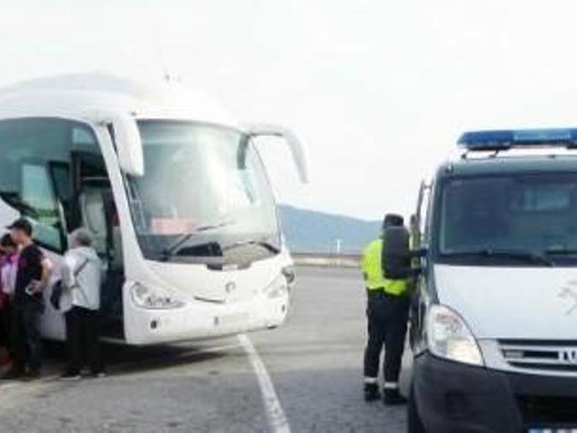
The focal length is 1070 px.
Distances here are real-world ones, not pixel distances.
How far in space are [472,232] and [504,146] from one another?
1.31 m

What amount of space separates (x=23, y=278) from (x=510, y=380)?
6.70m

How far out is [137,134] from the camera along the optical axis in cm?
1140

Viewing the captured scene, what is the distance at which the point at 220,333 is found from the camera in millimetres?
12110

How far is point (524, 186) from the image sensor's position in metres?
7.64

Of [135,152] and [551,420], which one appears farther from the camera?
[135,152]

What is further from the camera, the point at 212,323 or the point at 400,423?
the point at 212,323

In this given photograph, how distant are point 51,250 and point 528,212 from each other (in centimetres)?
663

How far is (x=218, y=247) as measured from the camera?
12.2 meters

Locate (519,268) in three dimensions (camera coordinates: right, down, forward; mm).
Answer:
(1499, 340, 7007)

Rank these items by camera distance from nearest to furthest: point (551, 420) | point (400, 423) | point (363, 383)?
point (551, 420), point (400, 423), point (363, 383)

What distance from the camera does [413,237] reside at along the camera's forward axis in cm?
919

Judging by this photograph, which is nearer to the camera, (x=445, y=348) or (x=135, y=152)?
(x=445, y=348)

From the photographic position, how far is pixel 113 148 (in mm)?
11800

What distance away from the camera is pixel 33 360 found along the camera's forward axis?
11.8m

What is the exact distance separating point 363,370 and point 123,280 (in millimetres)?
2792

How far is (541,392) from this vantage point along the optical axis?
6.26 metres

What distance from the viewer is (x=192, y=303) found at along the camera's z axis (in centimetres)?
1180

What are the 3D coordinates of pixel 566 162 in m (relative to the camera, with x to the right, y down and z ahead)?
(2.02, -0.39, 7.85)

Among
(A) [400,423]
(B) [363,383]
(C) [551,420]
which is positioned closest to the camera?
(C) [551,420]

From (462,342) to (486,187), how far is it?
154cm

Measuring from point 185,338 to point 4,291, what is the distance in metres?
2.11

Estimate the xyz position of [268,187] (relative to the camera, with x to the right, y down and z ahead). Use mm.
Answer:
(-243, -356, 13271)
